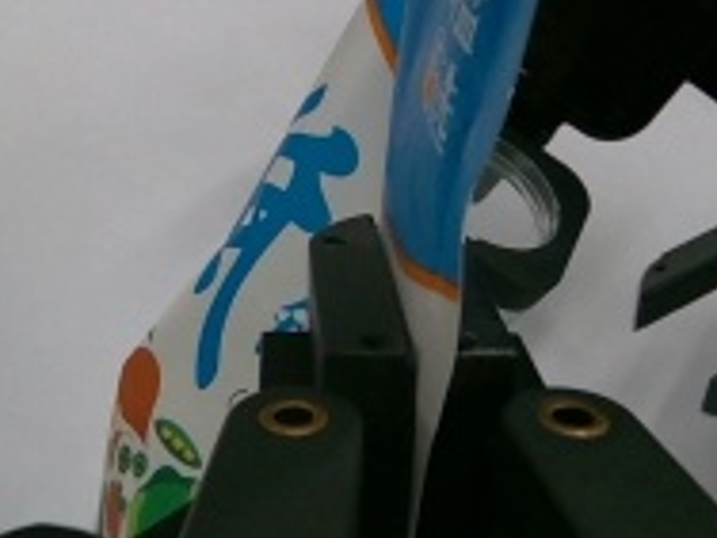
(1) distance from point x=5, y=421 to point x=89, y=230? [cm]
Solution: That's roughly 8.7 cm.
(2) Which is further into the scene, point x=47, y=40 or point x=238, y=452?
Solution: Point x=47, y=40, it's more distant.
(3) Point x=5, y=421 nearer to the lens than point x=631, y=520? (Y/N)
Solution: N
